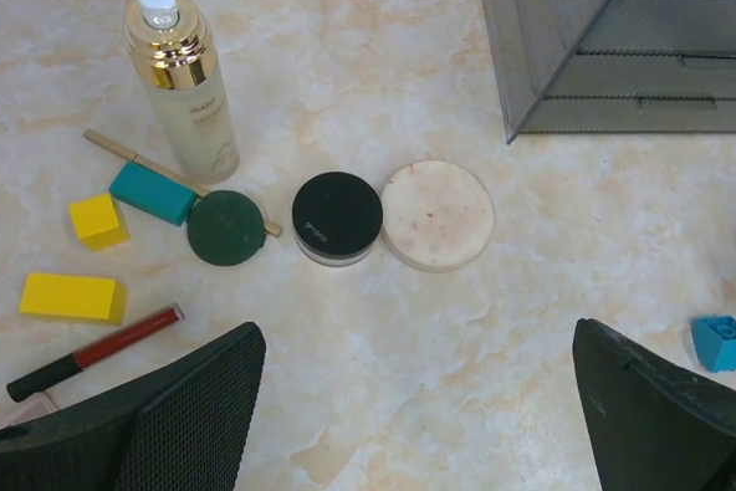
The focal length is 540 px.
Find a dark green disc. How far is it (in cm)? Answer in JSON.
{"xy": [224, 226], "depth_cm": 36.7}
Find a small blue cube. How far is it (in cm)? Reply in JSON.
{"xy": [725, 343], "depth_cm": 39.4}
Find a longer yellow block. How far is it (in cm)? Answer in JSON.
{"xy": [59, 297], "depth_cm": 31.9}
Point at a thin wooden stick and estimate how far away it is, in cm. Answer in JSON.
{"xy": [92, 136], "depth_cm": 37.5}
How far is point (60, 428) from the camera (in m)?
0.076
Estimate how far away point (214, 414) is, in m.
0.113
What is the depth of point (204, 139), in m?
0.329
